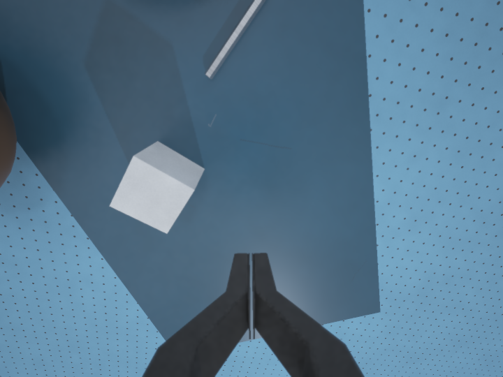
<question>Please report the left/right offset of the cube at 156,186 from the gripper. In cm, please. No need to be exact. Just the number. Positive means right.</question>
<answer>-5</answer>
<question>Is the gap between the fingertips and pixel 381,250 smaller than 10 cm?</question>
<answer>no</answer>
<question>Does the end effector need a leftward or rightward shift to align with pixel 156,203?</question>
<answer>left</answer>
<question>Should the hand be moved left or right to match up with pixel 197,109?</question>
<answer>left</answer>
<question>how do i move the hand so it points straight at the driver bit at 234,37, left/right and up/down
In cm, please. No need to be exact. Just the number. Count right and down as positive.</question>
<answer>-1, -11</answer>
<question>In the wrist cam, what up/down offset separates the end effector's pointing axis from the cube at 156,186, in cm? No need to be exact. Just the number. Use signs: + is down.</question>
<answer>-3</answer>
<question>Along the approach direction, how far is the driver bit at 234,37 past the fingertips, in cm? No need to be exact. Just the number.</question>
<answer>5</answer>
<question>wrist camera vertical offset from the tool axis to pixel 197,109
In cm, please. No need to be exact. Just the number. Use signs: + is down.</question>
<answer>-7</answer>
